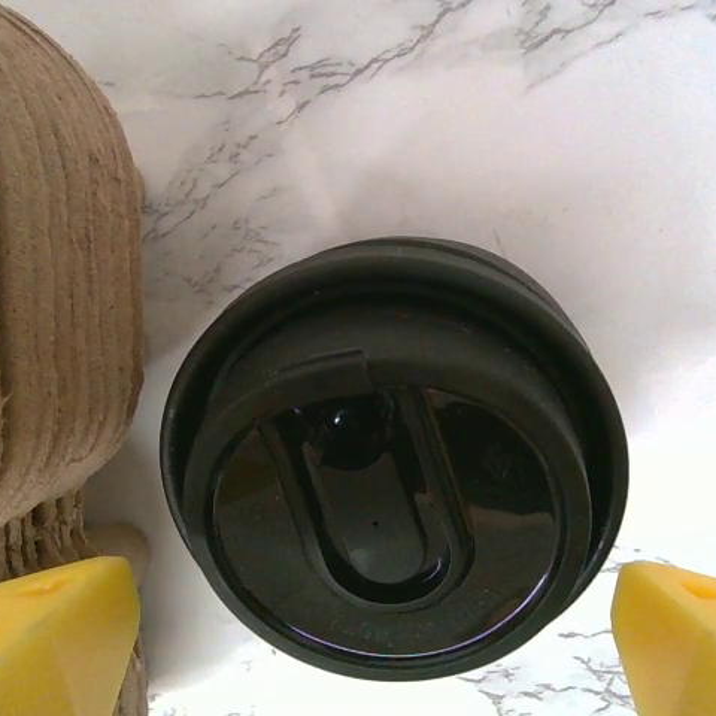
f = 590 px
Which of the carrier located at x=29, y=300 or the lid located at x=394, y=455 sits with a smaller gap to the image's upper border?
Answer:
the carrier
In OpenGL-style texture coordinates with v = 0 at the bottom of the image, which has the greater v, the carrier located at x=29, y=300 or the lid located at x=394, y=455?
Answer:
the carrier
Would a hand coming straight in from the left edge of the frame pass the carrier located at x=29, y=300's horizontal position before reaching the lid located at x=394, y=455's?
Answer:
yes
